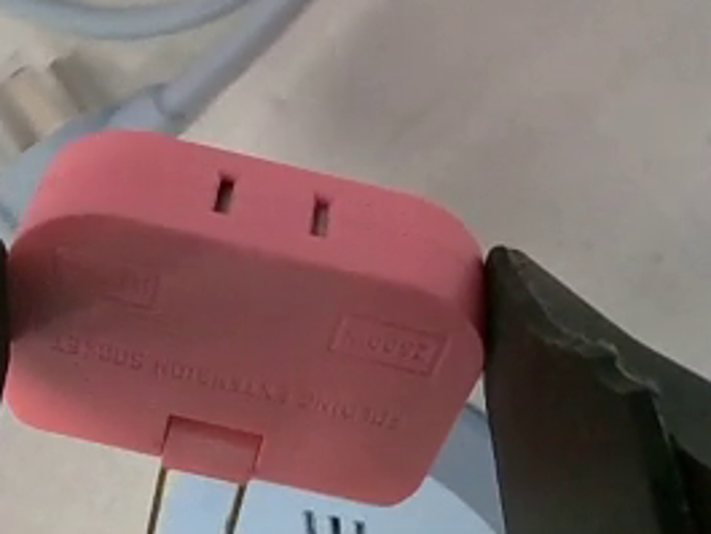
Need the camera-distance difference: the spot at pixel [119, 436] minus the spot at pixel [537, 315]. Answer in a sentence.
The spot at pixel [119, 436] is farther by 0.037 m.
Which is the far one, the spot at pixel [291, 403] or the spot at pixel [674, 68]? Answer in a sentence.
The spot at pixel [674, 68] is the more distant one.
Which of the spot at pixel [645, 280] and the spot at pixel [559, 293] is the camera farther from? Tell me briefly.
The spot at pixel [645, 280], by depth.
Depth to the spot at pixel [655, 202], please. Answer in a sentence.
I'd say 0.224 m.
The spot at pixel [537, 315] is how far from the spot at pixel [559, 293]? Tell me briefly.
Just about 0.011 m.
